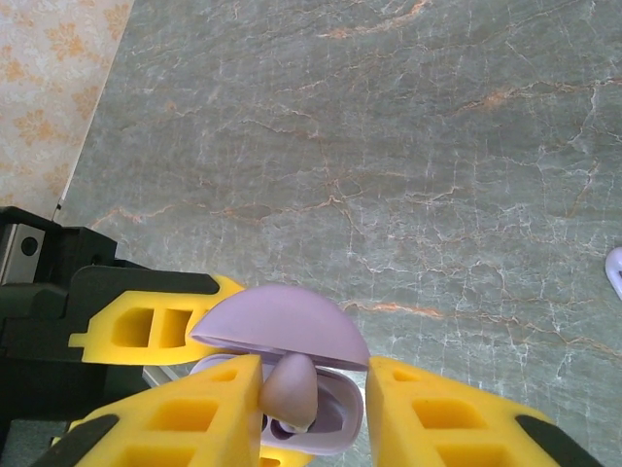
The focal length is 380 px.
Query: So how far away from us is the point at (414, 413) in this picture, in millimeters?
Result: 64mm or so.
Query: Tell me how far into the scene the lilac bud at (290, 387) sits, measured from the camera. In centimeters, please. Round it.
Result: It's about 9cm away.
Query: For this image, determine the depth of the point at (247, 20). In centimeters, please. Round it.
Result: It's about 43cm away.
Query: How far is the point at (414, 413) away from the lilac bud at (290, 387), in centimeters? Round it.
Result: Approximately 3cm.
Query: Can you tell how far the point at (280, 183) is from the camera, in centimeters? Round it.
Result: Estimated at 38cm.
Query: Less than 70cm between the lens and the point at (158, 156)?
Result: Yes
